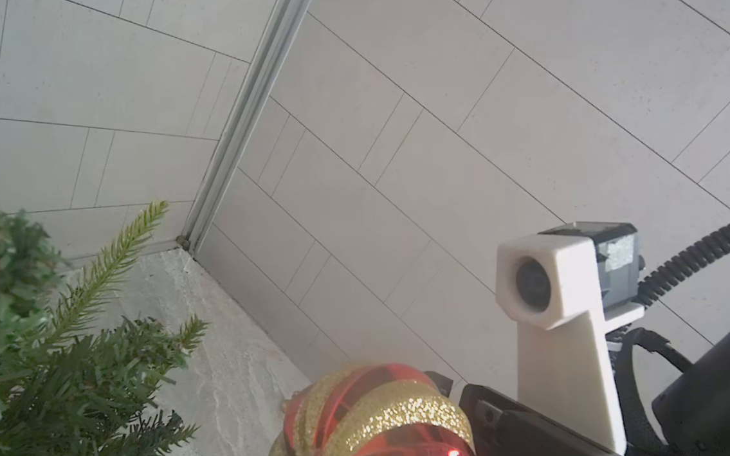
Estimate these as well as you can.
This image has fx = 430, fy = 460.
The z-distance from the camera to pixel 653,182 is 59.6 centimeters.
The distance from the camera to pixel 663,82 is 58.8 centimeters.
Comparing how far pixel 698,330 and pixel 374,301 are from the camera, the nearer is pixel 698,330.
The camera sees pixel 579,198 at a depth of 62.5 centimeters.
